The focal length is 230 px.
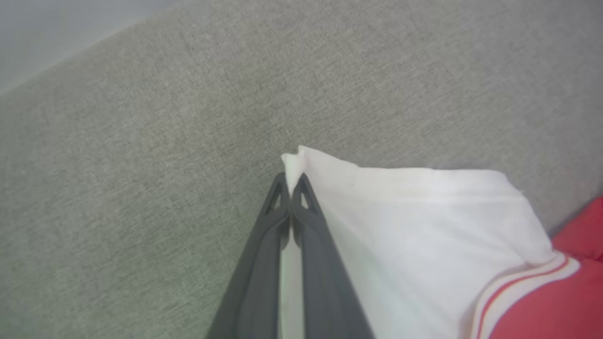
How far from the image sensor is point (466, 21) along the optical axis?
5.86 inches

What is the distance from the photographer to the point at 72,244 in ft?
0.380

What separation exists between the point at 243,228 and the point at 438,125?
0.125 m

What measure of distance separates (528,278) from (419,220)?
70mm

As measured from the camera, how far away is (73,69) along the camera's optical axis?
13.6 centimetres

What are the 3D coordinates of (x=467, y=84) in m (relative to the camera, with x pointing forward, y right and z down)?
(0.140, 0.103, -0.047)

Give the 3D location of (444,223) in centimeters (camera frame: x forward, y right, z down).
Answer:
(12.3, 7.7, 3.4)

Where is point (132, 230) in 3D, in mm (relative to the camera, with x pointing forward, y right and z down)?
(118, -88, 37)

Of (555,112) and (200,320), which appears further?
(555,112)

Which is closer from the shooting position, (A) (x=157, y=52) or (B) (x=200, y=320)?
(B) (x=200, y=320)

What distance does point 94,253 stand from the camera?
0.116 metres

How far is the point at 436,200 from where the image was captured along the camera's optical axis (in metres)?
0.126

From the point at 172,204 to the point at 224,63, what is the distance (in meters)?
0.085

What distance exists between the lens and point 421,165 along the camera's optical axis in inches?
5.15

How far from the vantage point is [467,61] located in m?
0.143

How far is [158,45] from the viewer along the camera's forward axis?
0.138 meters

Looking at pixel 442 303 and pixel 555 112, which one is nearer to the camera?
pixel 442 303

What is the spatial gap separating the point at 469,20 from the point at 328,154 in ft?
0.438

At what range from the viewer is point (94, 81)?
0.438 ft

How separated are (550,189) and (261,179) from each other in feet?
0.576

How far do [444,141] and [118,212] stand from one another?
0.605ft
